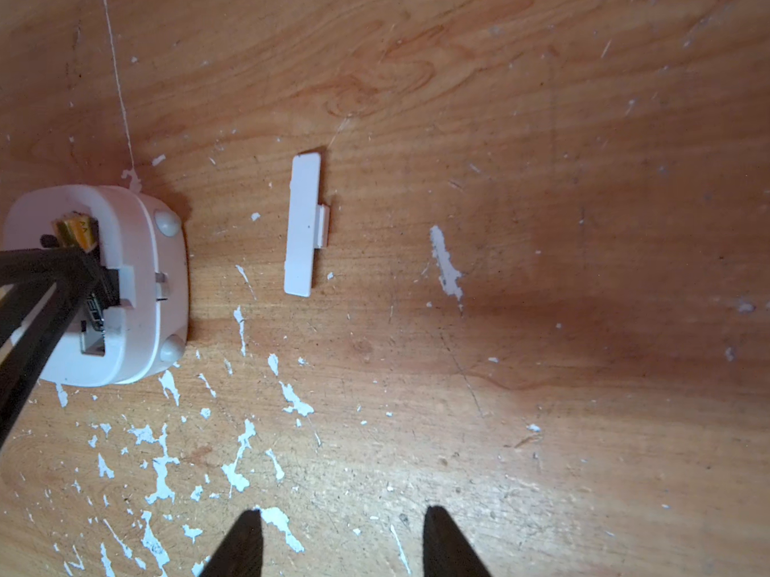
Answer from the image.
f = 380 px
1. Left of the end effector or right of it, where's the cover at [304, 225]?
That's left.
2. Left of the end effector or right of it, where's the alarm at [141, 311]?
That's left.
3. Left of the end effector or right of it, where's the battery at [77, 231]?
That's left.
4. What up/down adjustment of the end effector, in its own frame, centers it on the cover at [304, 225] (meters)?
Go 0.044 meters up.
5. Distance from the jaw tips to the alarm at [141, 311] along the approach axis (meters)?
Estimated 0.097 meters.
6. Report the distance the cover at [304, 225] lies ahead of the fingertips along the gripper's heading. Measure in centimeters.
Close to 10.8 centimeters.
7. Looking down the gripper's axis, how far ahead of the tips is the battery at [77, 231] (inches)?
The battery at [77, 231]: 4.1 inches.
